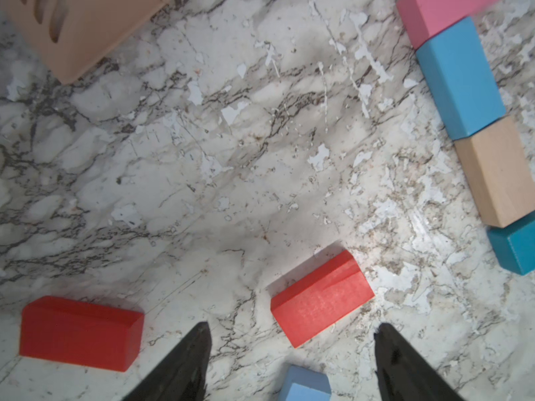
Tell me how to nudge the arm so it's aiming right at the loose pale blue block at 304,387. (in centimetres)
0.8 right, then 7.6 down
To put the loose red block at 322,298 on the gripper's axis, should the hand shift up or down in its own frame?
down
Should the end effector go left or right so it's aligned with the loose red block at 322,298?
right
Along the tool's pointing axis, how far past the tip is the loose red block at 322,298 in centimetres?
3.8
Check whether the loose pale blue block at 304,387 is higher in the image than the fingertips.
no
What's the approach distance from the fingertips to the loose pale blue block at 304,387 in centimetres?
1.7
